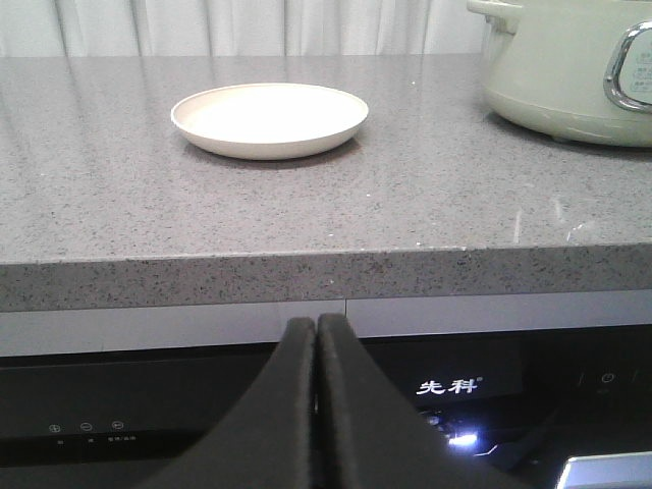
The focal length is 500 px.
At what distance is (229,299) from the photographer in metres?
0.346

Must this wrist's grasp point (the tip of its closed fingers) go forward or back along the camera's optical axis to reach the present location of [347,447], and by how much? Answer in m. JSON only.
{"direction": "back", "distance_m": 0.051}

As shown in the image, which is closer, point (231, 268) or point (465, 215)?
point (231, 268)

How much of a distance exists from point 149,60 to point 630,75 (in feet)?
2.291

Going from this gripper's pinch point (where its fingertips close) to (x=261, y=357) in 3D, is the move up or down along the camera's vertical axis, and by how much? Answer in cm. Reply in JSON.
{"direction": "down", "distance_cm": 7.1}

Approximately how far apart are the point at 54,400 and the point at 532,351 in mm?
369

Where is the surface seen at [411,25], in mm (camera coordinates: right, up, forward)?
(170, 343, 884)

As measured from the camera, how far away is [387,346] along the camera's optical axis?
38.9 centimetres

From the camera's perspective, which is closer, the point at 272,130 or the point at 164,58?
the point at 272,130

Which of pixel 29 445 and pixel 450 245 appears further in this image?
pixel 29 445

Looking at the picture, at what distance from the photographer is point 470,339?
391 mm

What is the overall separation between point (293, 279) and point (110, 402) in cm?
18.3

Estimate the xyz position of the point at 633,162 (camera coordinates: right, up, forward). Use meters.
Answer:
(0.283, 0.055, 0.454)

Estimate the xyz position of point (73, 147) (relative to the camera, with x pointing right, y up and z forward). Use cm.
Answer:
(-23.1, 7.5, 49.7)

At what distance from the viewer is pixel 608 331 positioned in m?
0.394

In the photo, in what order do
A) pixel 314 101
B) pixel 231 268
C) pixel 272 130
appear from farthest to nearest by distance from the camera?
pixel 314 101 → pixel 272 130 → pixel 231 268

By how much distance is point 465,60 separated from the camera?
85.0 cm

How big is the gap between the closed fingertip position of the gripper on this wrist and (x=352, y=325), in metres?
0.260

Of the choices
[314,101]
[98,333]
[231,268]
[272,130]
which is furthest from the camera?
[314,101]

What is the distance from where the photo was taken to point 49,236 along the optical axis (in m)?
0.348

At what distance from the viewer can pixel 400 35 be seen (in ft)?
2.902

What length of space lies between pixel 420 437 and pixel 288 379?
0.026m

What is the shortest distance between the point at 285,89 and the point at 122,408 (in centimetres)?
37.7

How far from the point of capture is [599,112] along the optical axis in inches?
17.41

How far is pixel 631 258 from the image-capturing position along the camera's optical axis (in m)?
0.346

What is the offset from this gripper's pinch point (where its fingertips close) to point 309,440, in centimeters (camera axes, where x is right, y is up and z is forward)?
(-0.1, -0.1, -4.8)
